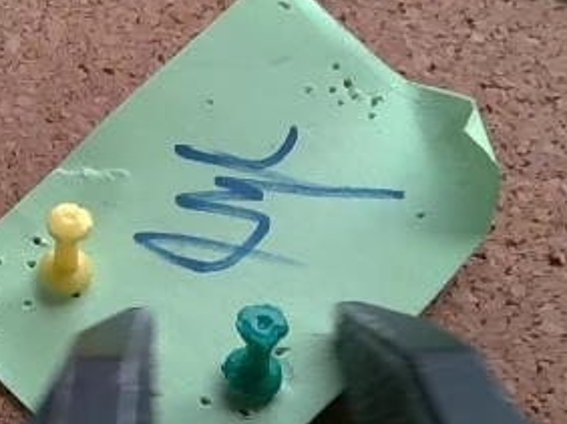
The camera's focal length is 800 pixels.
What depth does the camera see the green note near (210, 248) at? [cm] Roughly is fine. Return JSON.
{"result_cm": 11}

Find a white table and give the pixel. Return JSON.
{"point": null}

